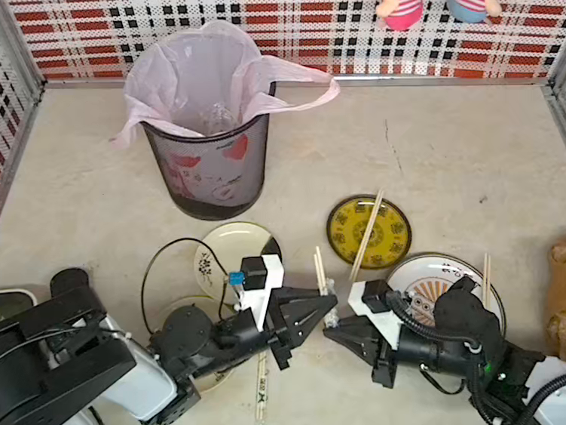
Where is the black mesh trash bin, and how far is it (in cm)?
(208, 176), 88.8 cm
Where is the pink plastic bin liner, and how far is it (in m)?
(212, 77), 0.960 m
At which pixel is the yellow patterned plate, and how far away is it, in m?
(389, 241), 0.982 m
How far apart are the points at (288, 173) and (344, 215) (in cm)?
14.3
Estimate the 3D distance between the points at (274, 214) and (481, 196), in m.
0.396
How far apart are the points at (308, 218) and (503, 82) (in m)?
0.597
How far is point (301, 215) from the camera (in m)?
1.018
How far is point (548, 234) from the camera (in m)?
1.003
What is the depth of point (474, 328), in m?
0.621
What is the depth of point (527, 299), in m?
0.913
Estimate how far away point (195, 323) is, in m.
0.640
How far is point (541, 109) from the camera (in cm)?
119.8
